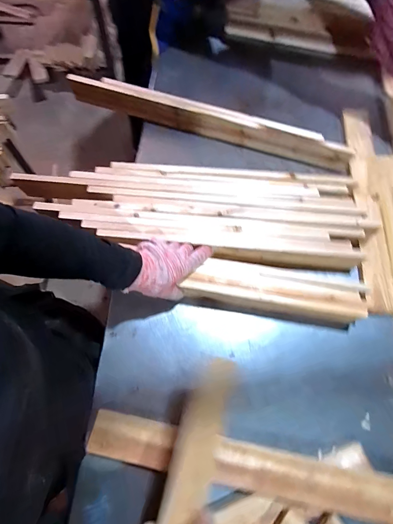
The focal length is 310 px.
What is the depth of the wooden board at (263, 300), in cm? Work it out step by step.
Endpoints: (180, 286), (365, 318)
Actual size ≈ 33.5 cm
Size in pixels = √((365 − 180)² + (318 − 286)²) = 188 px
Depth = focal length × actual size ÷ size in pixels = 310 × 33.5 ÷ 188 = 55.2 cm
